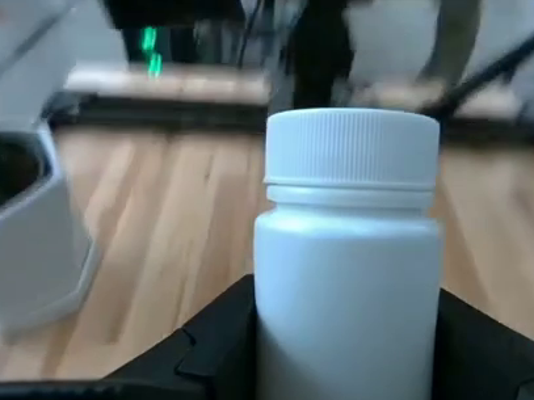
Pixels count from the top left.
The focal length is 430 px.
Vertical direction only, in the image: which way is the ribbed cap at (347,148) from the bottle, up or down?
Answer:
up
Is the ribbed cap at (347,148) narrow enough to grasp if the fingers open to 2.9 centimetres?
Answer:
yes
